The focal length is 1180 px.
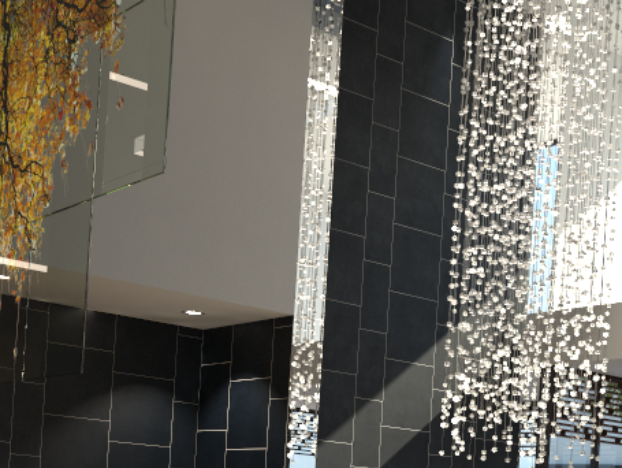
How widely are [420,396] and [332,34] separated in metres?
2.95

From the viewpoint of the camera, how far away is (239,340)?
32.0ft

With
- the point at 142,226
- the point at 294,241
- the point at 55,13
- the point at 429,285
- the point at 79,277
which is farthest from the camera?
the point at 429,285

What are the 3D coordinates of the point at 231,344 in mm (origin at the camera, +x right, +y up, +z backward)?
(-658, -906, -9835)

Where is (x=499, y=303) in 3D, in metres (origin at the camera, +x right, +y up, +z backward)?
(1.55, -0.56, -9.77)

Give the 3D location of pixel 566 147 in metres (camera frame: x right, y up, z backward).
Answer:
(2.40, 0.78, -11.48)

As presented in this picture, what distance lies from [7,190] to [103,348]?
521 centimetres

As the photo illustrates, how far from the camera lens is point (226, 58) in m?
9.19

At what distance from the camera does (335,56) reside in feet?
32.3

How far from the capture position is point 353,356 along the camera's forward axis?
31.2 feet

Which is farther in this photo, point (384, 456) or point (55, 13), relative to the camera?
point (384, 456)

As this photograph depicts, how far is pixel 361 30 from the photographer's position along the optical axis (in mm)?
10065

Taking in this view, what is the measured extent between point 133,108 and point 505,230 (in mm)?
6565

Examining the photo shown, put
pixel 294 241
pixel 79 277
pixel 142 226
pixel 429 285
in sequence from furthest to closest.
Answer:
1. pixel 429 285
2. pixel 294 241
3. pixel 142 226
4. pixel 79 277

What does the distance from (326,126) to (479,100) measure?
1.79m

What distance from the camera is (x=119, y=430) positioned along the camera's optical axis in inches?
377

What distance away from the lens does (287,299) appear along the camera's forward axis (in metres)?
9.20

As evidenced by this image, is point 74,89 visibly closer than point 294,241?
Yes

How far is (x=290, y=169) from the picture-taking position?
9409 mm

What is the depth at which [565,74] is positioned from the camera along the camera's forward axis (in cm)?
928

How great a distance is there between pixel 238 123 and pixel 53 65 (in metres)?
4.83

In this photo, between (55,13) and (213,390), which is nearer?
(55,13)

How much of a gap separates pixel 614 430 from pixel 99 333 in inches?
200
